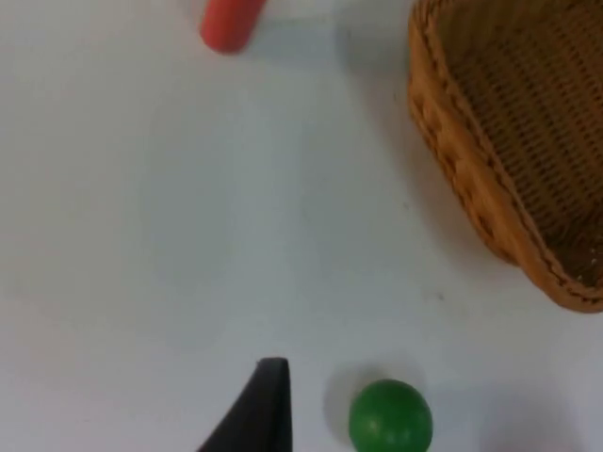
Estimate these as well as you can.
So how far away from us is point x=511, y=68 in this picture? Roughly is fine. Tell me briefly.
Maybe 383 mm.
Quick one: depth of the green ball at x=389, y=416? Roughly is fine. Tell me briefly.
Roughly 281 mm from the viewpoint.
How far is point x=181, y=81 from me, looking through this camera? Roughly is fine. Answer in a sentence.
The depth is 324 mm.
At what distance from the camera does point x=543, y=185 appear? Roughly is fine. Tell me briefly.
Roughly 380 mm from the viewpoint.
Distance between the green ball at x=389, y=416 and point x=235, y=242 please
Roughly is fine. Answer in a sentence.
My estimate is 119 mm.
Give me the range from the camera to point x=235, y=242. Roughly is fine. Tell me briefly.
Depth: 312 mm.
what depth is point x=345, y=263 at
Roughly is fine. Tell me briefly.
Close to 330 mm.
